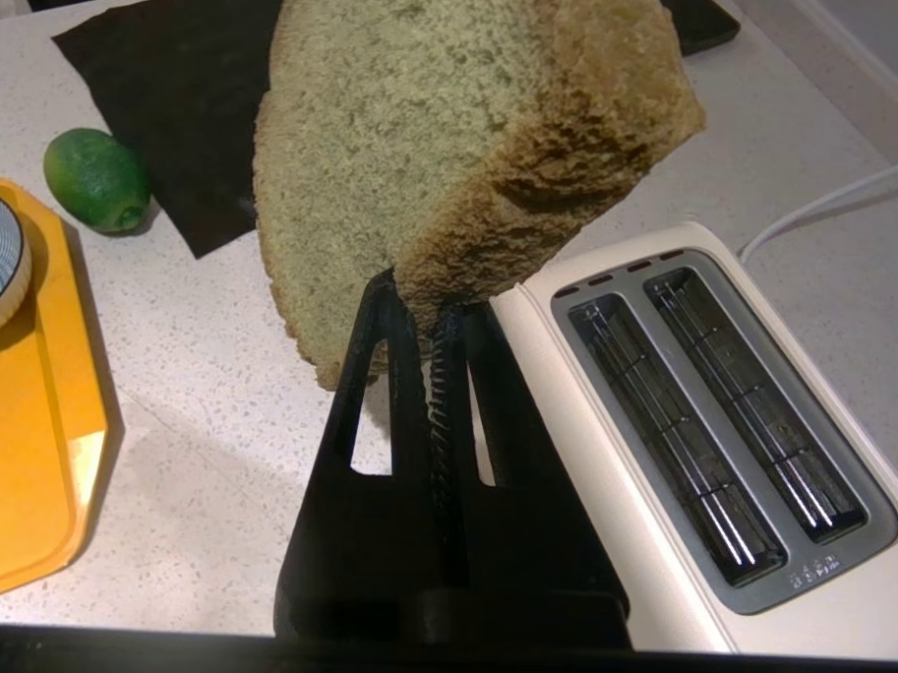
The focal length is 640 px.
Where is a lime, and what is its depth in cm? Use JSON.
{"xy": [93, 178], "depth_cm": 43.4}
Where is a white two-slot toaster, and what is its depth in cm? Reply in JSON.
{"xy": [711, 428], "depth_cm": 28.1}
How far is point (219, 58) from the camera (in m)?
0.551
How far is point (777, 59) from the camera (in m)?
0.624
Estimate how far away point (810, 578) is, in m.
0.247
